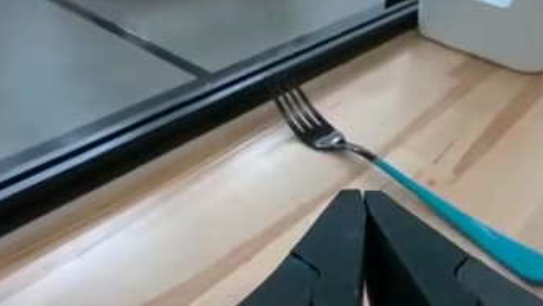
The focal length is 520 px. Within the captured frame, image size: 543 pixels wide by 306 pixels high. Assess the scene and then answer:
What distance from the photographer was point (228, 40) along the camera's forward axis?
255.1cm

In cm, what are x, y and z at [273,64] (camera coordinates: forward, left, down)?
(37.5, -0.2, -6.4)

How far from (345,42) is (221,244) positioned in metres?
0.219

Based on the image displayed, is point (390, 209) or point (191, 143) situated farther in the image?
point (191, 143)

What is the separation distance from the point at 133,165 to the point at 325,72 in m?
0.172

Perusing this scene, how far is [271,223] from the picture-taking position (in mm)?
267

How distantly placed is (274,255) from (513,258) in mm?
115

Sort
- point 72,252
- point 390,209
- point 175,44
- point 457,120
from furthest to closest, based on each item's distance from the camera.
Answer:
point 175,44 > point 457,120 > point 72,252 > point 390,209

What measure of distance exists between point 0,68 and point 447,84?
7.683 ft

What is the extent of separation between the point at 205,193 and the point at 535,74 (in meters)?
0.292

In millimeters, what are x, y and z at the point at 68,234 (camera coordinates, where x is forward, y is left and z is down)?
(260, 97, 39)

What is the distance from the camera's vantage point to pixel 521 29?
15.31 inches

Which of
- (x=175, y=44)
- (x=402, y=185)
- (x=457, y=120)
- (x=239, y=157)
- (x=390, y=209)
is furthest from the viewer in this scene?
(x=175, y=44)

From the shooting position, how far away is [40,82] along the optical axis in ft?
7.244

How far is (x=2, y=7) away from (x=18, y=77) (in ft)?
2.910

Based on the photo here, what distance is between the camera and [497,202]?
0.280 m

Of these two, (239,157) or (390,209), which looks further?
(239,157)

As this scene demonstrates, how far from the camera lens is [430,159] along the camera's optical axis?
312 millimetres

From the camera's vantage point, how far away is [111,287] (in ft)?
0.772

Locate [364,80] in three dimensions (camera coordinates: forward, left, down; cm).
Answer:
(39.5, -7.2, -5.6)

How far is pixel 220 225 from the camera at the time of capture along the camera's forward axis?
26.7 centimetres

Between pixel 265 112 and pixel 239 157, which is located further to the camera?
pixel 265 112

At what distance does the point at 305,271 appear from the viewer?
2.75 inches
